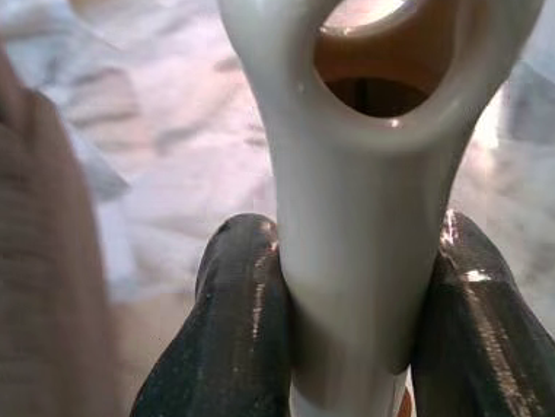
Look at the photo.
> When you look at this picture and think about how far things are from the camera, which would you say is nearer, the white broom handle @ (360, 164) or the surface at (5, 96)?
The white broom handle @ (360, 164) sits closer.
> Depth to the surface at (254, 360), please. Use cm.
Depth: 6.4 centimetres.
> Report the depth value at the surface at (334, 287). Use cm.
I'd estimate 7.3 centimetres.
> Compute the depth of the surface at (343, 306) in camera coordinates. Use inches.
The surface at (343, 306) sits about 2.9 inches away.
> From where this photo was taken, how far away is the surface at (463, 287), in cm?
7.1 centimetres, roughly.
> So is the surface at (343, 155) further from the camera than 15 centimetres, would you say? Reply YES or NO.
NO
